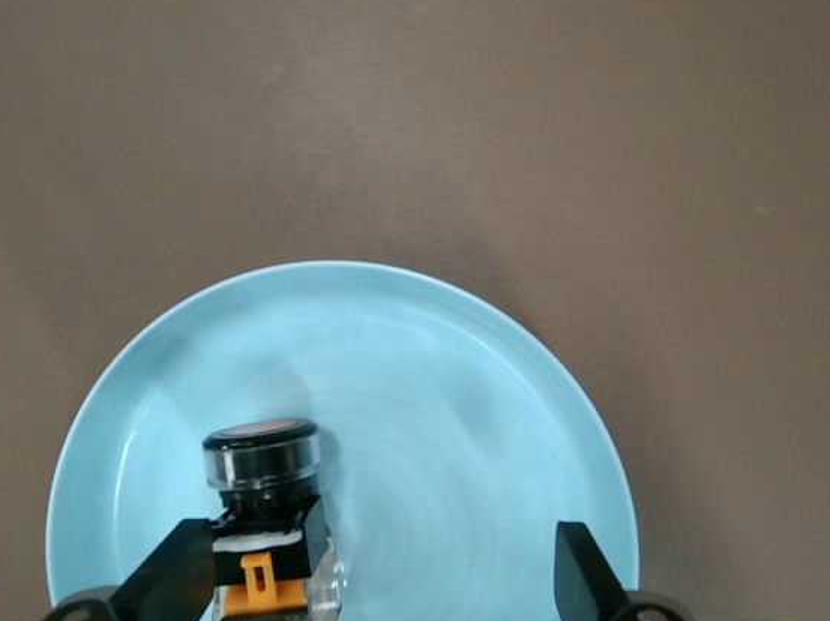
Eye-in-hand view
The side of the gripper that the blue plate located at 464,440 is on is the right.
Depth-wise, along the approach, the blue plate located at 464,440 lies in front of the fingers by 1.1 inches.
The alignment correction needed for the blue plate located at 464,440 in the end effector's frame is 1.0 inches to the right and 1.0 inches up.
